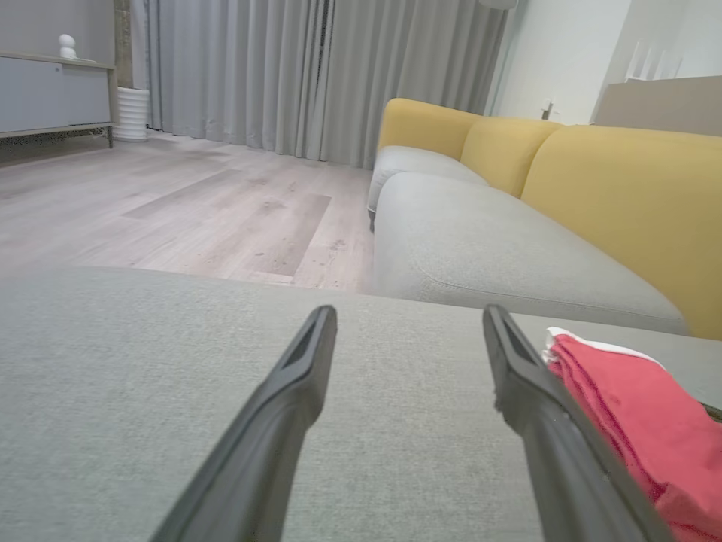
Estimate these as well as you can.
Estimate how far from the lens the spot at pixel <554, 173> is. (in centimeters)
131.2 cm
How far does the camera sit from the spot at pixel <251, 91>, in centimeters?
335.9 cm
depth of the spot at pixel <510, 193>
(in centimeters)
164.0 cm
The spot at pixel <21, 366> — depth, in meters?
0.251 m
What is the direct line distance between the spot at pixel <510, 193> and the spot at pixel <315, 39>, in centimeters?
247.1 cm
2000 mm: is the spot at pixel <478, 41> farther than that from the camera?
yep
